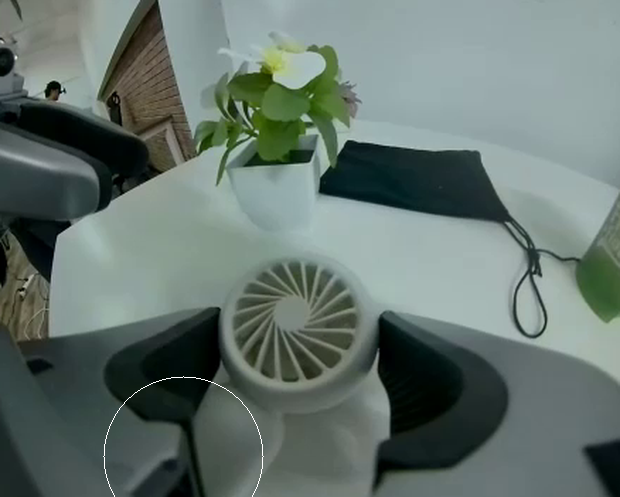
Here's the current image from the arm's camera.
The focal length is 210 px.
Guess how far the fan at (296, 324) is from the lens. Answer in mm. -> 97
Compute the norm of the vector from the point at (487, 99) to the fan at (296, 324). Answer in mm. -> 506
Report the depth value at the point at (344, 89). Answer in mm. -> 306
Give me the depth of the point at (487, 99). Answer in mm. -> 281
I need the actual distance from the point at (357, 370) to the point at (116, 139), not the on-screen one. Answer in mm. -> 182
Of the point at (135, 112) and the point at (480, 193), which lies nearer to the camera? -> point at (480, 193)
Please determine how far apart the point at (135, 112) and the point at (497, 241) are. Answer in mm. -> 2826
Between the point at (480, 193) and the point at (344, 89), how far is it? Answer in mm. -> 279
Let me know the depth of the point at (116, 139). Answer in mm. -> 92
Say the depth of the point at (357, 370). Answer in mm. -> 91
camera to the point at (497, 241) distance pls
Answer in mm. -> 152
